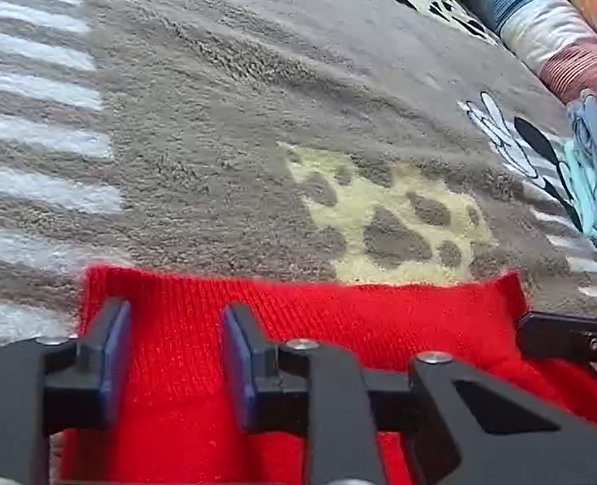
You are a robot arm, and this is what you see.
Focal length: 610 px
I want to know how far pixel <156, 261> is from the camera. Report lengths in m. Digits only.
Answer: 0.178
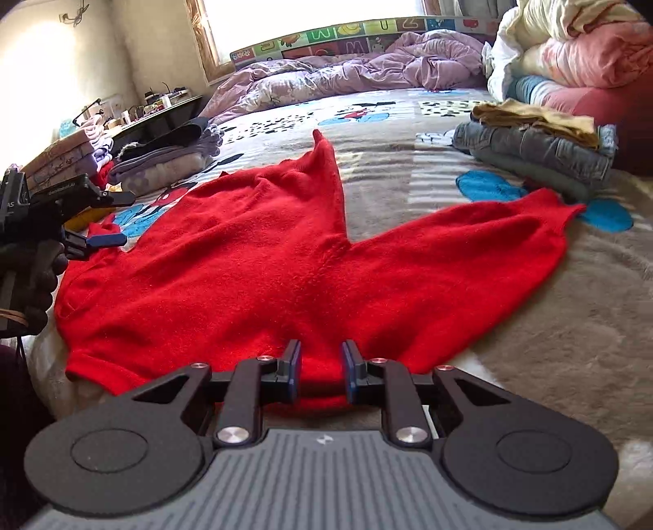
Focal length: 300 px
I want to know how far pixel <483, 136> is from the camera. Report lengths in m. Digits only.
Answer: 0.329
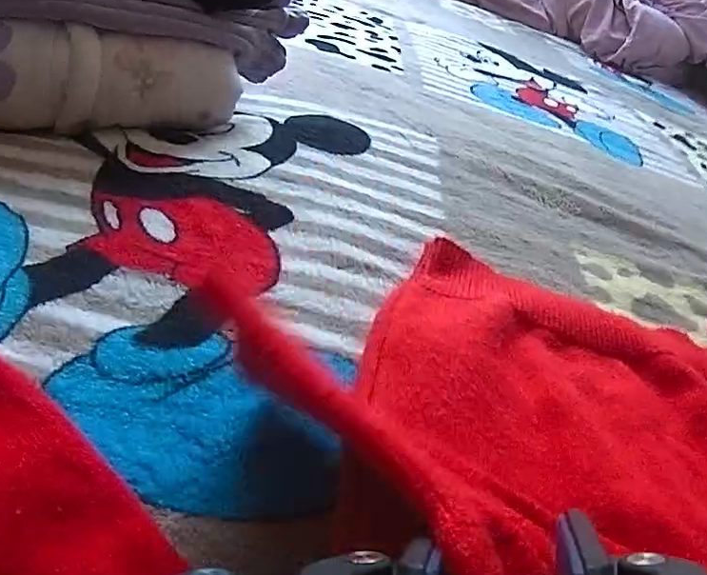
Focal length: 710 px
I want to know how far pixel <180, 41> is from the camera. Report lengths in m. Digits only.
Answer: 0.361
